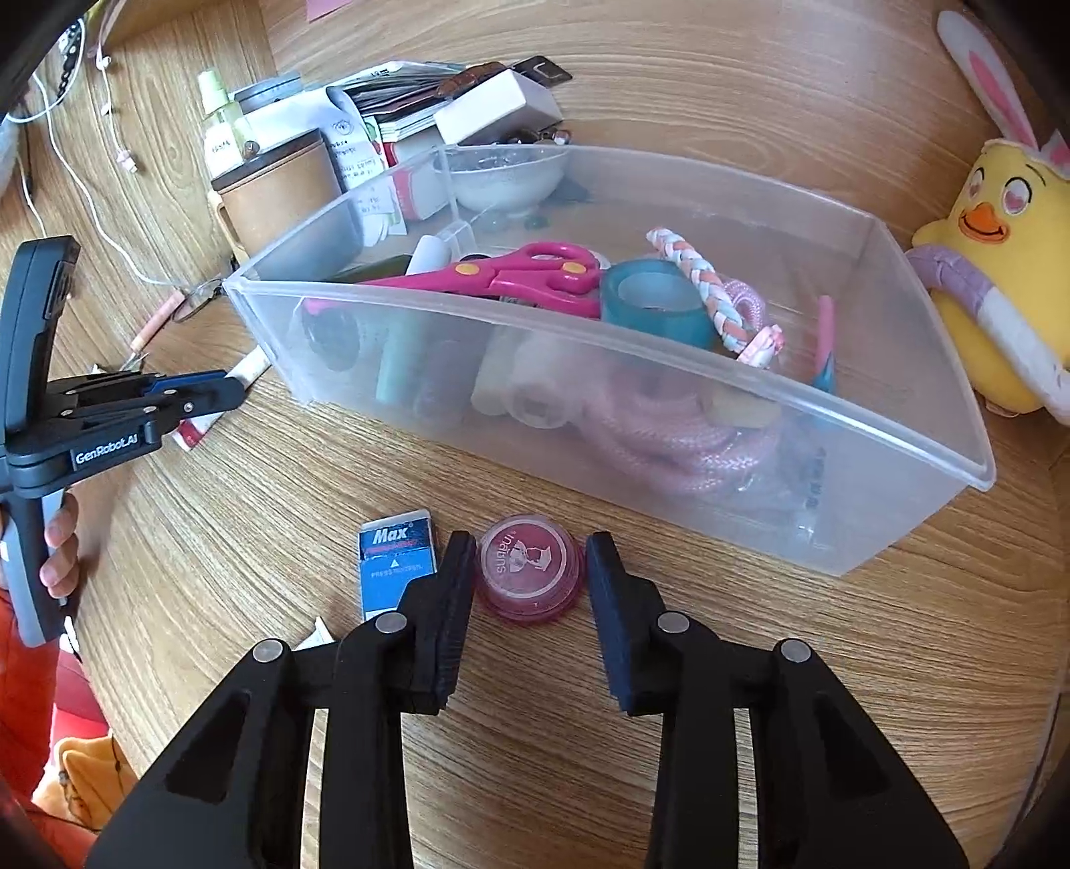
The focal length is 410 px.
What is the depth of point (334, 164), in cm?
24.8
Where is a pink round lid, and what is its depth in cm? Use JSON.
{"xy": [529, 559], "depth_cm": 11.7}
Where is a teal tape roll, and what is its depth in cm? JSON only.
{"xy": [648, 297], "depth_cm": 12.1}
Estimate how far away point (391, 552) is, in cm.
12.9
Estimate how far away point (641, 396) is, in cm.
8.8
